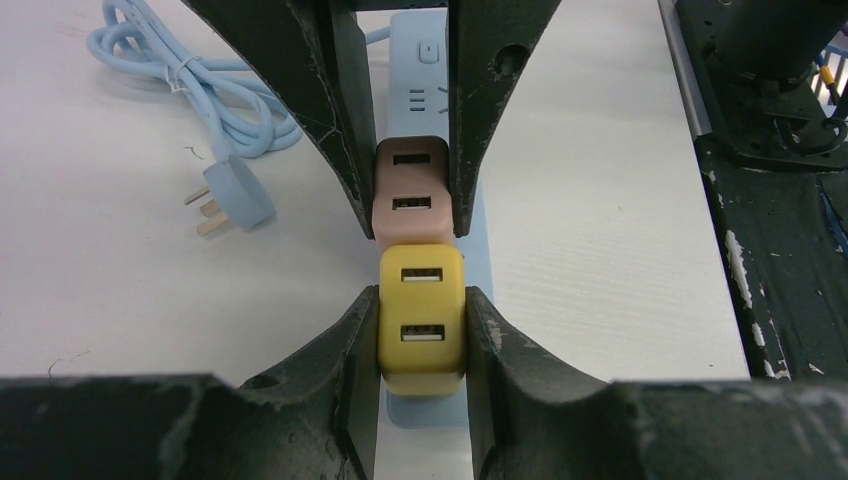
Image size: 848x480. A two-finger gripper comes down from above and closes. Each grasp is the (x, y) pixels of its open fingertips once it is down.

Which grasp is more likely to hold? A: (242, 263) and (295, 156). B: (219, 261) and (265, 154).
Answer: B

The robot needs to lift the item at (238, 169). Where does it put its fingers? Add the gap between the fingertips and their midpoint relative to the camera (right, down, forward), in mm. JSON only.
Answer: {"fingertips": [[204, 224], [286, 188]], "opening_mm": 45, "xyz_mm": [-98, -19, 229]}

